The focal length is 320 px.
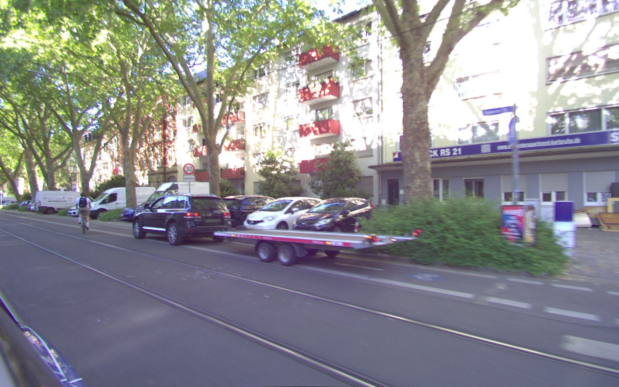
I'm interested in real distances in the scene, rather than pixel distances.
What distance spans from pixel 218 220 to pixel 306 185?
16.7m

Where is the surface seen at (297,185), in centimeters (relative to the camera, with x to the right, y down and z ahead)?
(-61, -61, 2793)

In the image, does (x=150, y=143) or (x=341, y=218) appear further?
(x=150, y=143)

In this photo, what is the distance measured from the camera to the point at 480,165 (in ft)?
58.3

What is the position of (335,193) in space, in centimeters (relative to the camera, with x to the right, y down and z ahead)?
(203, 10, 2098)

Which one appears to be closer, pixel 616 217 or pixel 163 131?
pixel 616 217

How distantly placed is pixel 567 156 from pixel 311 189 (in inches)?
544

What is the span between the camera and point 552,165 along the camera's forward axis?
16.2m

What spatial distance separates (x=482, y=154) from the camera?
56.0 ft

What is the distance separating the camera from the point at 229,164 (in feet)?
113

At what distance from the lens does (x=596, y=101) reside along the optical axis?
15335 millimetres

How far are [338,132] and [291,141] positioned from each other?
5071mm

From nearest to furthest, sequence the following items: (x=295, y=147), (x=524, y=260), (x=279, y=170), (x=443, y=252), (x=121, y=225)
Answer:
(x=524, y=260)
(x=443, y=252)
(x=121, y=225)
(x=279, y=170)
(x=295, y=147)

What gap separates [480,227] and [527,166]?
12207 mm

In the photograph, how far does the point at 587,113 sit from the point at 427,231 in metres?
14.3

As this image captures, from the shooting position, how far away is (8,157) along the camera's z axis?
58.7 metres

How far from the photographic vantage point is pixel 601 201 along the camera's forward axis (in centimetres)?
1518

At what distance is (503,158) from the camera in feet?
53.6

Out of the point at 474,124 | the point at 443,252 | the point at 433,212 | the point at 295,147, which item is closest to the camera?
the point at 443,252

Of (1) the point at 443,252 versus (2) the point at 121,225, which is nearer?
(1) the point at 443,252

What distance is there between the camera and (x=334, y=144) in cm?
2196

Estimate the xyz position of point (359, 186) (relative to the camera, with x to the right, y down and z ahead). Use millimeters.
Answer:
(4084, -421, 23766)

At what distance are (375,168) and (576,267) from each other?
16.3 metres
